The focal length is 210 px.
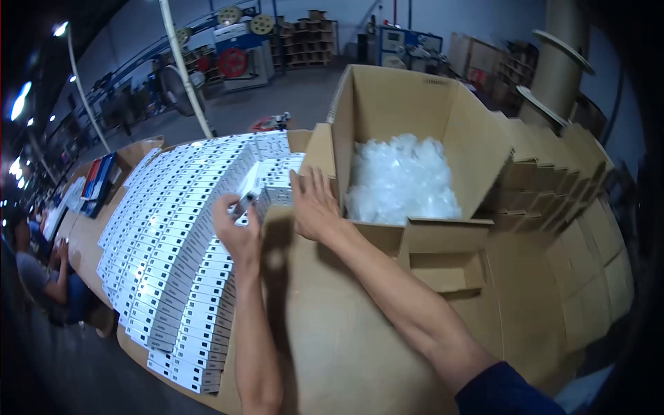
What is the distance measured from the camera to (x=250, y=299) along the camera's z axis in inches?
12.34

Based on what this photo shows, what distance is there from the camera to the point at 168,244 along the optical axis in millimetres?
384

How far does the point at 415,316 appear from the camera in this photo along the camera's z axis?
0.730ft

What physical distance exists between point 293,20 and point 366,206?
20.507 feet

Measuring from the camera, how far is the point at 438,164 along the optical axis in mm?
543

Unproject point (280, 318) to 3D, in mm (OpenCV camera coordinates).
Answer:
(-110, 263, 452)

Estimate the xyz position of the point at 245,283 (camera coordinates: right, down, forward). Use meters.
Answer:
(-0.135, 0.126, 0.322)

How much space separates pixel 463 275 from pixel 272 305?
50.6 centimetres

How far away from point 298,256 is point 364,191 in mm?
243

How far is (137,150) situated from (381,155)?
1238 millimetres

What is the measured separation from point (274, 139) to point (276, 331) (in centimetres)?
54.7

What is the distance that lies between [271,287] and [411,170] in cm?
46.0

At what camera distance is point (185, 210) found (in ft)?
1.451

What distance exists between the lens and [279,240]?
1.908 ft

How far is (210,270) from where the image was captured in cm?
44.1

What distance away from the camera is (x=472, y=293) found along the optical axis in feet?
1.268

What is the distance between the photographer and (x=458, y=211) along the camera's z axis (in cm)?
43.7

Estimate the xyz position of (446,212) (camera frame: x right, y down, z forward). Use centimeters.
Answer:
(29.8, 1.1, 47.3)
